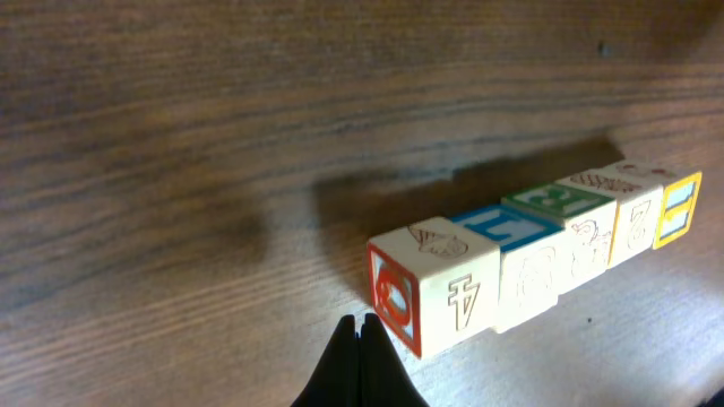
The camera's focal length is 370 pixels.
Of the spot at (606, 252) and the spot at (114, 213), the spot at (114, 213) is lower.
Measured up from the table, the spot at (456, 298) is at 3.1 centimeters.
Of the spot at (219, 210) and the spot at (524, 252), the spot at (524, 252) is higher.
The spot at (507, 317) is 3.2 centimeters above the table.
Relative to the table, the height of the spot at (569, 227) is 3.1 centimeters.
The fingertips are 2.9 centimeters off the table.
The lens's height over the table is 10.1 centimeters.
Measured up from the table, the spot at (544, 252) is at 3.2 centimeters.
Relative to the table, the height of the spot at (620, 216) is 3.1 centimeters.
